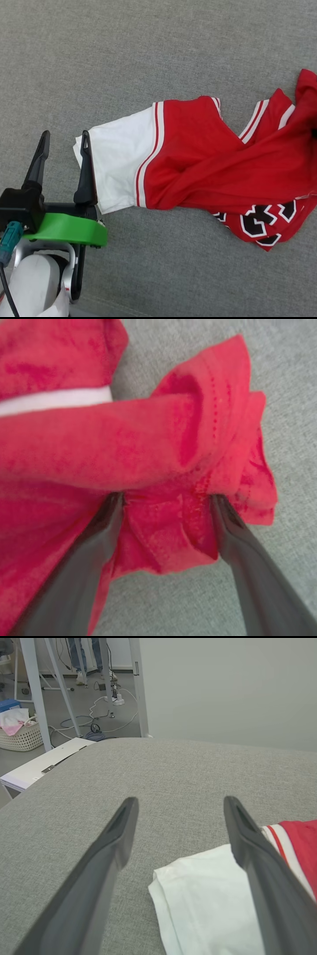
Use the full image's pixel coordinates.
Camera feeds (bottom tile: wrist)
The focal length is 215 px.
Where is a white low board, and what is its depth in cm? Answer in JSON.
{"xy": [39, 766], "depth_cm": 73.1}
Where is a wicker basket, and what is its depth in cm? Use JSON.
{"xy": [20, 741], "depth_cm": 114.4}
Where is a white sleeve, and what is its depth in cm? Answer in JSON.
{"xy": [198, 898], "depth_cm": 16.7}
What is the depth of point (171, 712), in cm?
64.6
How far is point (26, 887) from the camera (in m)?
0.19
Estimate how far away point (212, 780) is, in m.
0.29
